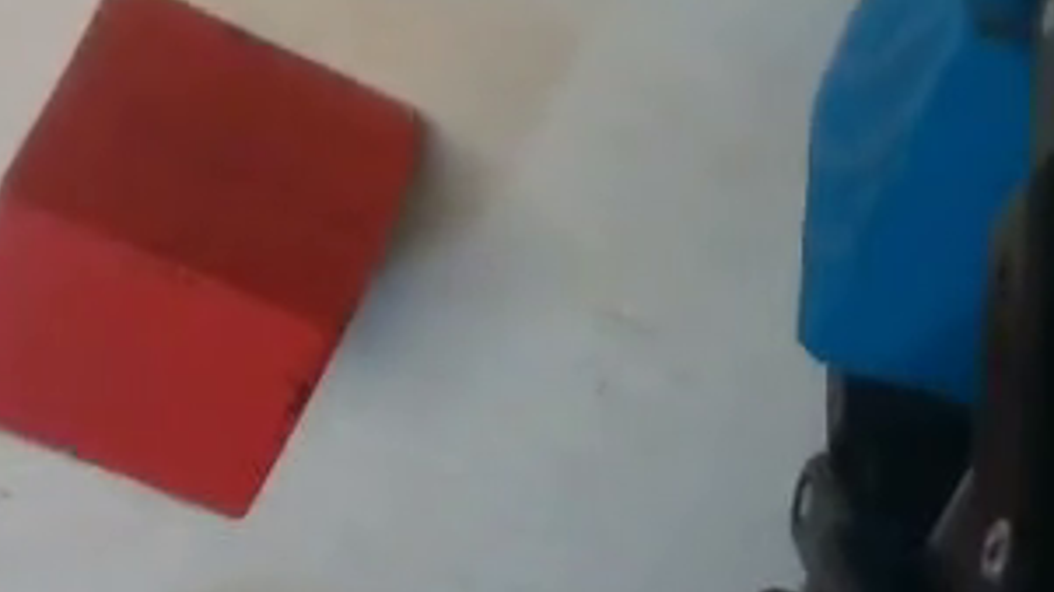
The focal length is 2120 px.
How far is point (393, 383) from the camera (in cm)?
37.1
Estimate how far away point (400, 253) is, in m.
0.35
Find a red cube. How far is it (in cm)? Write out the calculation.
Location: (201, 197)
Endpoints: (82, 458), (272, 45)
Size in pixels = sqrt((272 - 82)^2 + (458 - 45)^2) = 455 px
Real size ≈ 6.7 cm
Depth = focal length * real size / size in pixels = 2120 * 6.7 / 455 = 31.2 cm
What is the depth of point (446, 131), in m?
0.33
